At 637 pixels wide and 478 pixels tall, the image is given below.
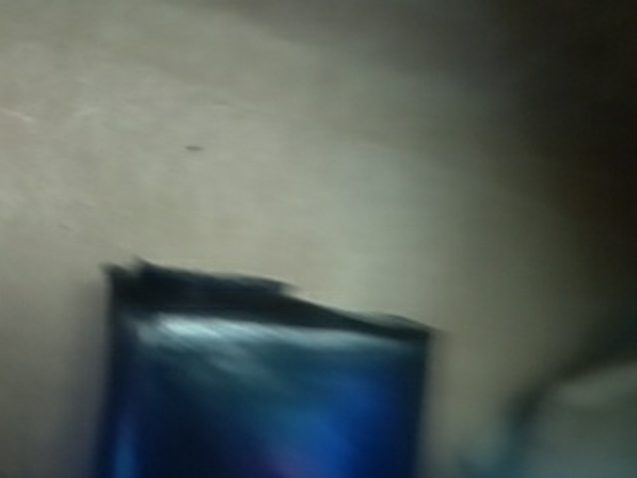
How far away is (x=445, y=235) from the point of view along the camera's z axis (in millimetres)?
105

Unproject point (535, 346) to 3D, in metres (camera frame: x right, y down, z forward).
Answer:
(0.035, 0.017, 0.109)

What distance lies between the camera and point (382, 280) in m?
0.102

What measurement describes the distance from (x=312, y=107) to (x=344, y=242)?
20 millimetres

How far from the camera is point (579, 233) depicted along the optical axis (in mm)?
112

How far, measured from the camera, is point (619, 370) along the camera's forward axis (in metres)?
0.113

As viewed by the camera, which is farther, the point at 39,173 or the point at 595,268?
the point at 595,268

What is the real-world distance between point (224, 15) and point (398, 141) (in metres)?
0.031

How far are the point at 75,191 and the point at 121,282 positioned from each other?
14mm

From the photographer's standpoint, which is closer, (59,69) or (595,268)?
(59,69)

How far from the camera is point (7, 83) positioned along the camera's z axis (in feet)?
0.283

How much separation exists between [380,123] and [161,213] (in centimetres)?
3.5

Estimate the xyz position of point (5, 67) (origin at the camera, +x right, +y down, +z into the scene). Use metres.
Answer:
(-0.041, -0.023, 0.086)

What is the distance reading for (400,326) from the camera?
0.335 ft

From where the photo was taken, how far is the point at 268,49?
0.320 feet

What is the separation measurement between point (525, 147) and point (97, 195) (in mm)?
66

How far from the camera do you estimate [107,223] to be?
0.294 feet

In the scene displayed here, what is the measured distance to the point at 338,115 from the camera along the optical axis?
101 mm

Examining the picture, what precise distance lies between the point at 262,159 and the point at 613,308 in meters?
0.064

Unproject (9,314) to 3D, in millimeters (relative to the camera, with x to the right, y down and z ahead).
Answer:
(-41, 10, 84)

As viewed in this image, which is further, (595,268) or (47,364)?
(595,268)
